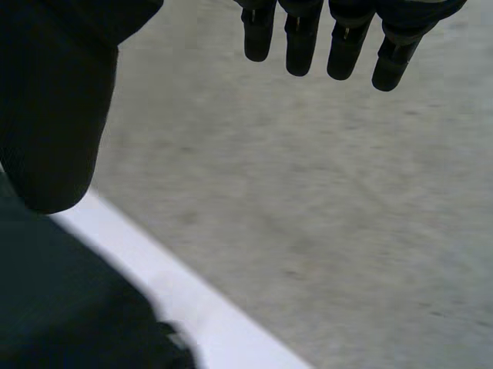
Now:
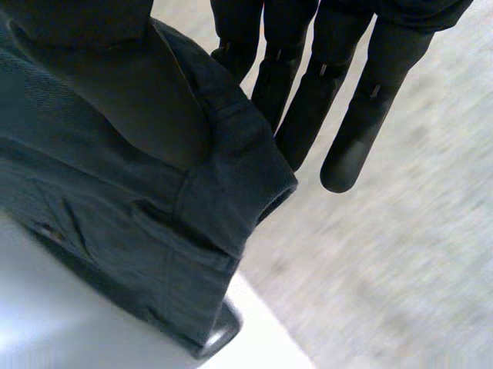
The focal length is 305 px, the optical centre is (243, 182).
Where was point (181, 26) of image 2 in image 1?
out of view
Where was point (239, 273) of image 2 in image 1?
[147, 232]
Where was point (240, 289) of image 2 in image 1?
[149, 247]
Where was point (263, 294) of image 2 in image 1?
[174, 247]
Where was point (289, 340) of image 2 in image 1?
[206, 283]
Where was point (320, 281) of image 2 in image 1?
[226, 223]
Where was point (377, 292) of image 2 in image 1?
[278, 222]
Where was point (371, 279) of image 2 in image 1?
[272, 211]
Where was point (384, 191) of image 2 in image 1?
[273, 126]
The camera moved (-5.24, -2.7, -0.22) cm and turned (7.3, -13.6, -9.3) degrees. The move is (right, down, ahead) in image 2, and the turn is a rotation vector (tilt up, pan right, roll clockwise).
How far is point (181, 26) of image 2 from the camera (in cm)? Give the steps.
In image 1: out of view, so can't triangulate
Depth by eye ≈ 67.1 cm
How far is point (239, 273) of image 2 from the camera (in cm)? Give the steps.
In image 1: (147, 232)
Lens distortion: small
Without the rotation = (147, 232) rotated by (-7.3, 13.6, 9.3) degrees = (211, 259)
Shift in x = 211 - 239 = -28 px
Pixels from centre = 211 - 243 = -32 px
Depth = (focal length × move right - pixels from centre × move ahead) / shift = (305 × (-5.24) - (-32) × (-0.22)) / (-28) = (-1598.2 - 7.04) / (-28) = -1605.24 / (-28) = 57.3 cm
